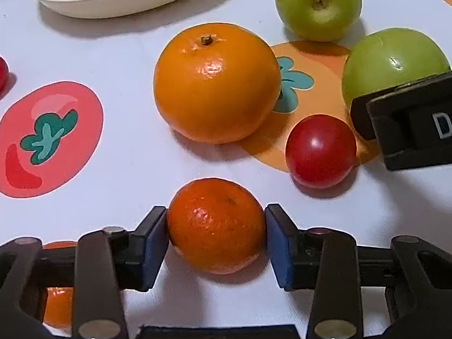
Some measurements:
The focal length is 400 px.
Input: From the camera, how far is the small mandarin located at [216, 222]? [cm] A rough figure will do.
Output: It's roughly 13 centimeters from the lens.
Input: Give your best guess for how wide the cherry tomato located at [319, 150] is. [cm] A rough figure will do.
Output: The cherry tomato located at [319, 150]: about 3 centimeters.
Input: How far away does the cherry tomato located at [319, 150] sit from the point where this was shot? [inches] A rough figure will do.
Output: Its depth is about 6 inches.
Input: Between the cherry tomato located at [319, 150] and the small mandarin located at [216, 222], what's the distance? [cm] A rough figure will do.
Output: Close to 6 centimeters.
